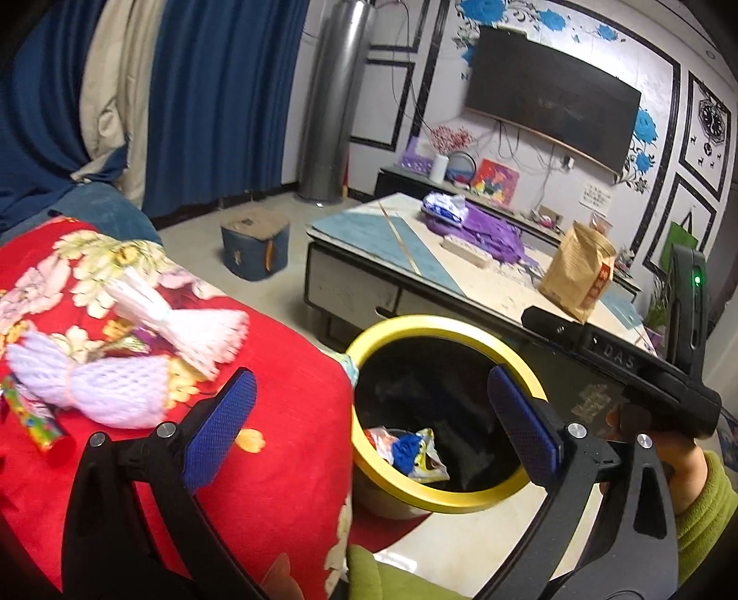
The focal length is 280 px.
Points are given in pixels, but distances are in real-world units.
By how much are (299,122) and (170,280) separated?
2.323m

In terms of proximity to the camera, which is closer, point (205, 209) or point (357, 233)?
point (357, 233)

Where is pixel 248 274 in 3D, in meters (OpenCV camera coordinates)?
(-0.555, -0.091, 1.235)

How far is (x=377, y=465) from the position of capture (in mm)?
216

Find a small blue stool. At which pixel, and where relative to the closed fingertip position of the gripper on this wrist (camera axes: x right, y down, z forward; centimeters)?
(254, 245), offset (-49.4, -24.6, 101.8)

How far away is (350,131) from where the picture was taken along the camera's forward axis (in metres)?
2.103

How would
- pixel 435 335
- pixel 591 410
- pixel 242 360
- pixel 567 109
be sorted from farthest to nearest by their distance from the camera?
pixel 567 109, pixel 591 410, pixel 435 335, pixel 242 360

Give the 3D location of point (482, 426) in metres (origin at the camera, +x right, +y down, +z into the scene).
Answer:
(0.186, 0.216, 0.401)

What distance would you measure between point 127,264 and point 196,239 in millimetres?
1468

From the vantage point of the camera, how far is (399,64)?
1746 mm

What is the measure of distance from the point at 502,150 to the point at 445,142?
0.432 m

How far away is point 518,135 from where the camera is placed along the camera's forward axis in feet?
5.264

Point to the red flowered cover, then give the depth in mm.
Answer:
(286,379), 197 mm

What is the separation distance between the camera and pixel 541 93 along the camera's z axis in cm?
131.9

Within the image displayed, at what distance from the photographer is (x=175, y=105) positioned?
1.085 metres

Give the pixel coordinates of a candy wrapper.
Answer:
(32, 416)

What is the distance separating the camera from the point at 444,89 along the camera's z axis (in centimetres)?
170.6

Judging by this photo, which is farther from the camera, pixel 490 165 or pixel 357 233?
pixel 490 165

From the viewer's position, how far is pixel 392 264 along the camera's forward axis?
0.719 metres

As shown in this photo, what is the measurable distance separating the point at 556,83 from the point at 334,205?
2050mm
